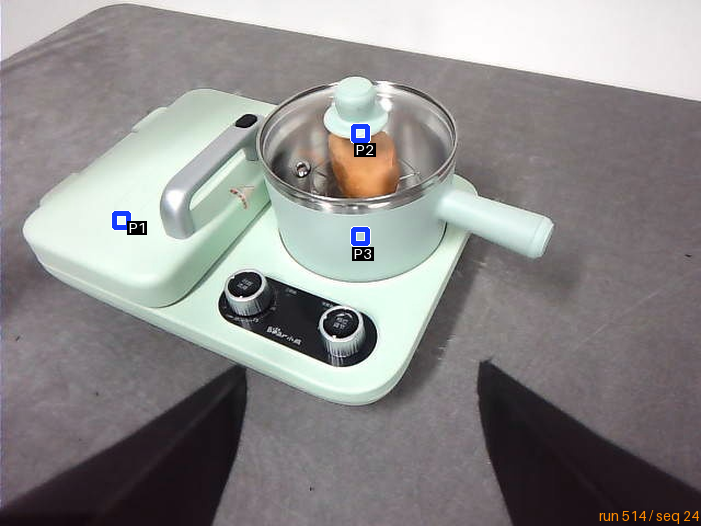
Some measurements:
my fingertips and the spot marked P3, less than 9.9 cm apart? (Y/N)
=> N
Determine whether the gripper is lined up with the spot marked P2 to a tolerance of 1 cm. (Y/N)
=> N
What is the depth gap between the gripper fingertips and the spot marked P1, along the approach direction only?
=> ~30.1 cm
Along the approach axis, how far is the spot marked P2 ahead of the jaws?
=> ~26.8 cm
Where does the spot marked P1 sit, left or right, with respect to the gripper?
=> left
